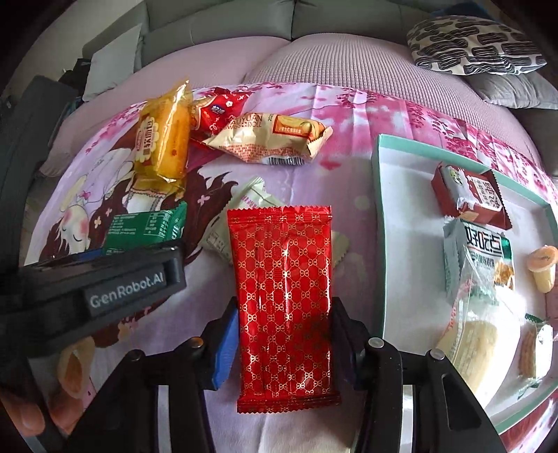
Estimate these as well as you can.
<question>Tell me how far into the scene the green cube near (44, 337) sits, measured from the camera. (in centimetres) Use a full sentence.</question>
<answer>I can't tell, because I don't see any green cube.</answer>
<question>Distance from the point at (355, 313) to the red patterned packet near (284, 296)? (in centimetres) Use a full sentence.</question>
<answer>Going straight from the red patterned packet near (284, 296) to the point at (355, 313) covers 5.1 centimetres.</answer>
